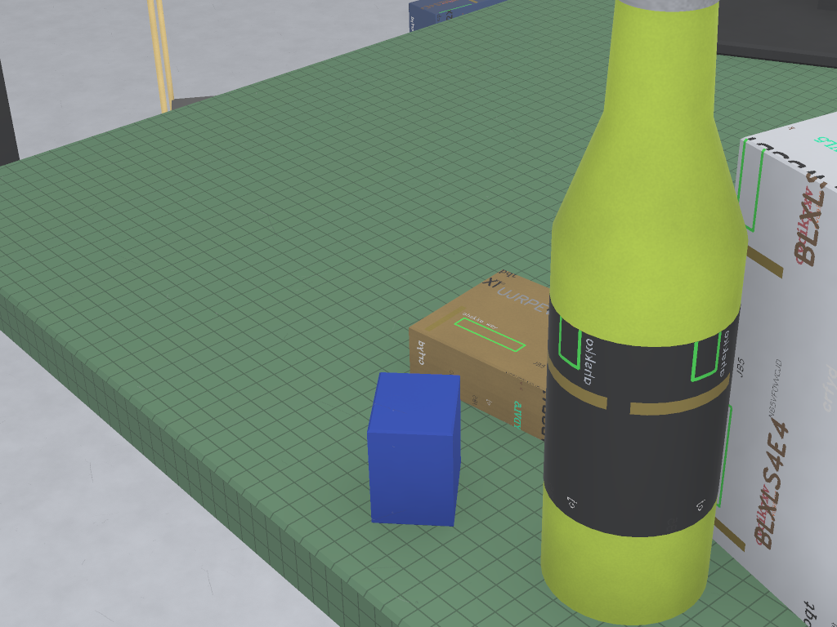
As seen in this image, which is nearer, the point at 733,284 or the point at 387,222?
the point at 733,284

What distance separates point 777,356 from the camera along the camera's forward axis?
0.444m

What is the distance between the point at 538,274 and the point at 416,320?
0.236 feet

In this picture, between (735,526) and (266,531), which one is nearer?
(735,526)

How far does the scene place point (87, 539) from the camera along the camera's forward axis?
168.3cm

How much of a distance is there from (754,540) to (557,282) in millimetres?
132

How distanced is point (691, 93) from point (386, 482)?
0.196m

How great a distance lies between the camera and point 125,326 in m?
0.644

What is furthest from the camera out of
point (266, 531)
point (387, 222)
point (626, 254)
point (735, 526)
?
point (387, 222)

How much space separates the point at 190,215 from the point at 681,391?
38.2cm

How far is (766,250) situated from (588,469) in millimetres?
90

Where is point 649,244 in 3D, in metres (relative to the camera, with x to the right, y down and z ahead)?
(0.067, -0.020, 0.398)

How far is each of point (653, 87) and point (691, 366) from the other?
0.288 ft

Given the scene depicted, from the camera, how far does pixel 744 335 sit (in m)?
0.457

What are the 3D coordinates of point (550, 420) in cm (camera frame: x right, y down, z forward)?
(4.4, 3.5, 45.5)

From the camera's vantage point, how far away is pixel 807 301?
16.68 inches

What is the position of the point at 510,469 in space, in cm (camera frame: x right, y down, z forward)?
(3.7, 6.2, 54.7)

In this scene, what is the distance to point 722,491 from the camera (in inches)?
19.44

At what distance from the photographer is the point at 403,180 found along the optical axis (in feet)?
2.517

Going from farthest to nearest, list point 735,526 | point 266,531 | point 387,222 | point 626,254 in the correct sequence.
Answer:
point 387,222 → point 266,531 → point 735,526 → point 626,254

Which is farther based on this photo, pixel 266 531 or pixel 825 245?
pixel 266 531

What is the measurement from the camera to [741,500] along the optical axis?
0.485 metres

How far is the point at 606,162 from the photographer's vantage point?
400 millimetres
